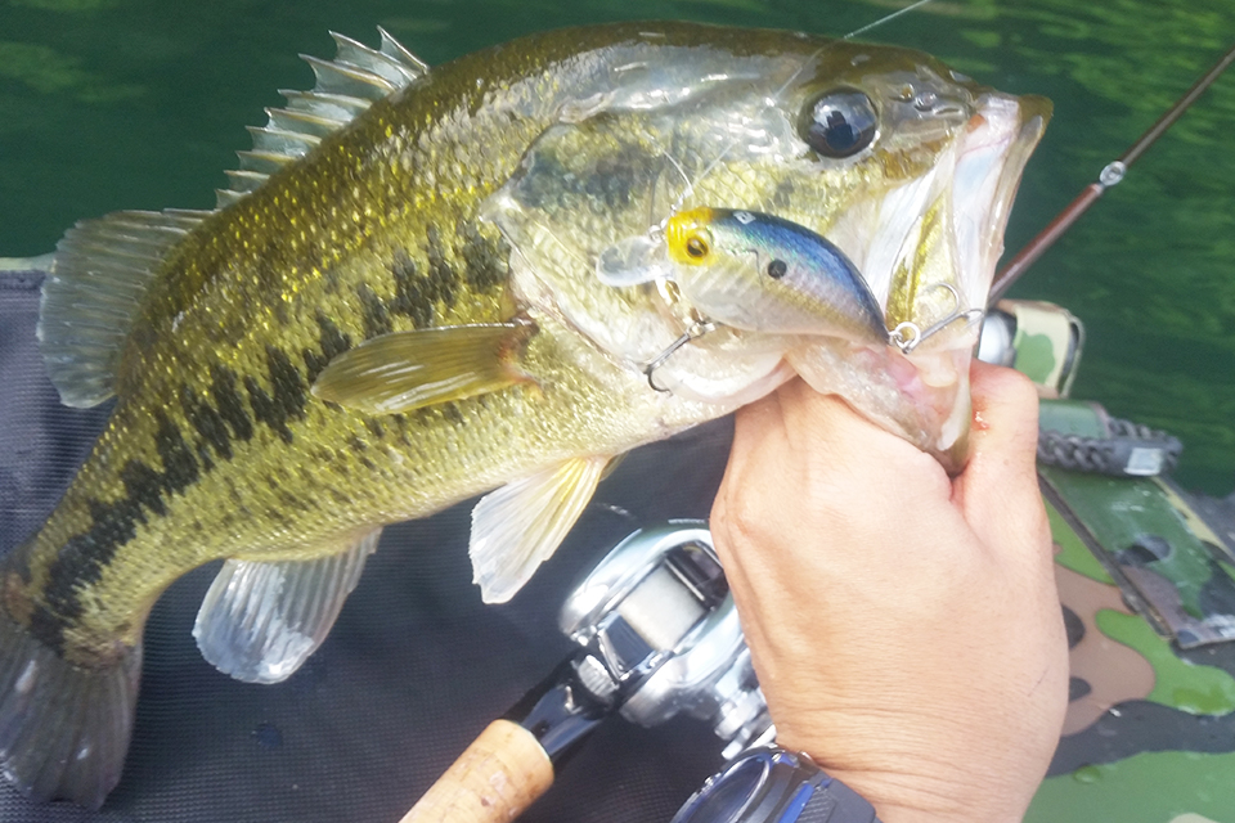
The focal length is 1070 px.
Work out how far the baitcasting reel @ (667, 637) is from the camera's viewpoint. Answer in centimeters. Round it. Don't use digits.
thirty-five centimetres
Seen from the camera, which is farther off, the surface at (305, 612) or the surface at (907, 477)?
the surface at (305, 612)
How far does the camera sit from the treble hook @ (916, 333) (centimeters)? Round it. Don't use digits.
twenty-six centimetres
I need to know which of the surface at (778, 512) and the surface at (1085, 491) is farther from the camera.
the surface at (1085, 491)
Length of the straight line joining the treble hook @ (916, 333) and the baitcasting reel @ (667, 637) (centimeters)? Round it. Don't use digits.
fifteen centimetres
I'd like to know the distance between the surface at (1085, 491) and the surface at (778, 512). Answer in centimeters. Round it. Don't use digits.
twenty-seven centimetres
